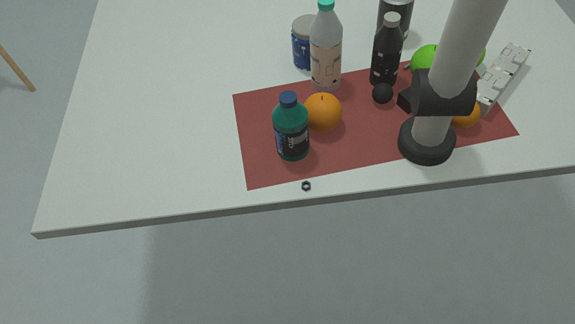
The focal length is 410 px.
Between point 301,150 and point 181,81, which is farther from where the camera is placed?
point 181,81

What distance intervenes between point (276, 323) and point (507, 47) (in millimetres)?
1004

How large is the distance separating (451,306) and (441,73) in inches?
37.82

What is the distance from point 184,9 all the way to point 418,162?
28.86 inches

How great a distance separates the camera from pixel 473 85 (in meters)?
0.61

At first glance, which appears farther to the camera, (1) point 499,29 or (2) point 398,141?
(1) point 499,29

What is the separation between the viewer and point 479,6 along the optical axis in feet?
1.53

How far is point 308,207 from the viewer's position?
1524 millimetres

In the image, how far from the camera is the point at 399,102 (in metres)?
0.82

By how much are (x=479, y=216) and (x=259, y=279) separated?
807 mm

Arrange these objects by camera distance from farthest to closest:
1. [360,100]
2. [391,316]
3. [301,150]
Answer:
[391,316]
[360,100]
[301,150]

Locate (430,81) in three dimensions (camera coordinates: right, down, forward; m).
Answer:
(0.216, -0.120, 0.613)

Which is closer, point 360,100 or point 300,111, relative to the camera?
point 300,111

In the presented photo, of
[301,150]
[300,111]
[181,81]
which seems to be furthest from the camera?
[181,81]

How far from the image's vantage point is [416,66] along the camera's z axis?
81.7 cm

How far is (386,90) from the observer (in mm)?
800

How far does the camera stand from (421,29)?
3.142 ft

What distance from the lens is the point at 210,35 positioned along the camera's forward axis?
100.7 centimetres

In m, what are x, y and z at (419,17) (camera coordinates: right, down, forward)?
(0.319, -0.348, 0.984)

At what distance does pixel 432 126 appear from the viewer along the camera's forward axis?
679 millimetres

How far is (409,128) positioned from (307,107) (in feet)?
0.63

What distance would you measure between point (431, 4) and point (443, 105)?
0.50 meters

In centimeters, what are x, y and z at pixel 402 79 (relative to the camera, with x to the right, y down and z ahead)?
(24.6, -17.6, 87.0)
